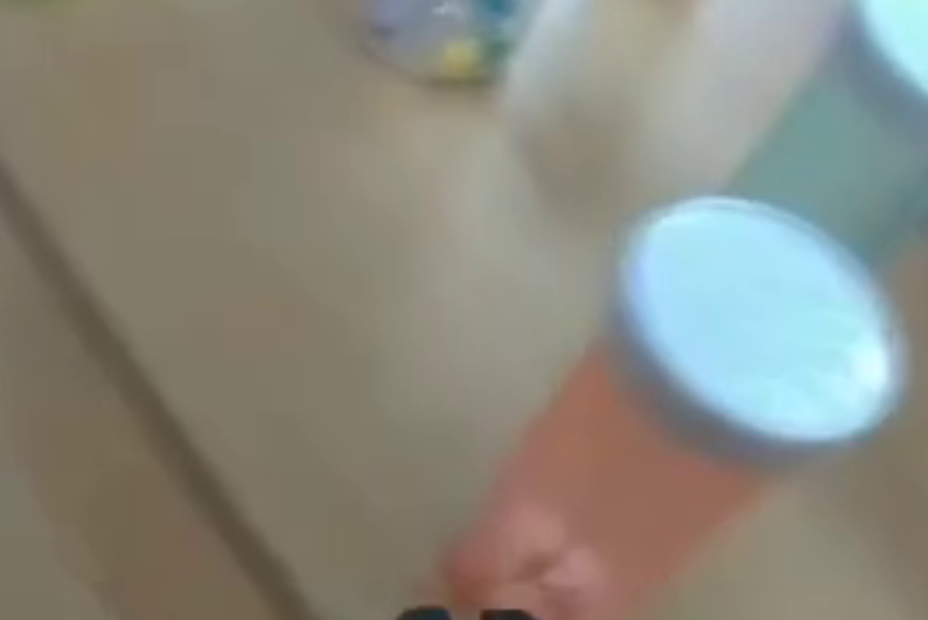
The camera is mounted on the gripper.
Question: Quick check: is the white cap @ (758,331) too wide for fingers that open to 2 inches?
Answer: no

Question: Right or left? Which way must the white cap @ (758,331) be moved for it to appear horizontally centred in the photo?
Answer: left

